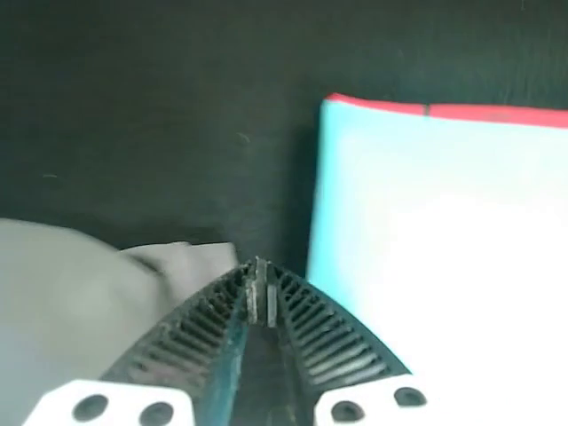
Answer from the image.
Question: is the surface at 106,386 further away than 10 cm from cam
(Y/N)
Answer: N

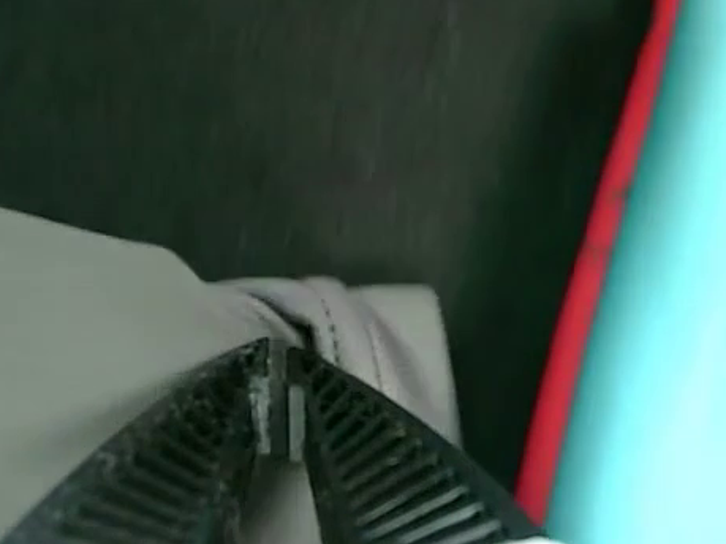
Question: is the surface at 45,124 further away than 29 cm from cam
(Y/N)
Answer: N

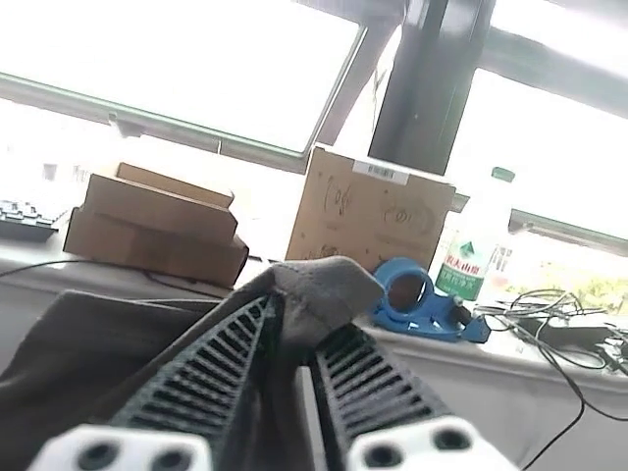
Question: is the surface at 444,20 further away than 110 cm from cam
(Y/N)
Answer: N

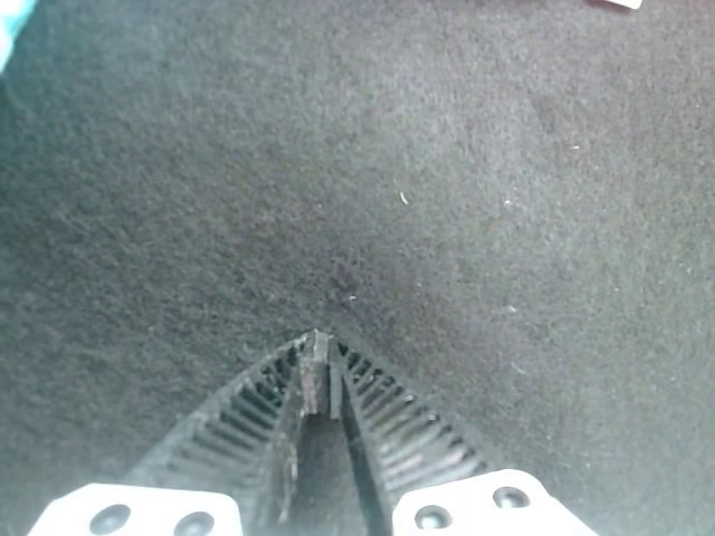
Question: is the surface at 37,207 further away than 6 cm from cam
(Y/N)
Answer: Y

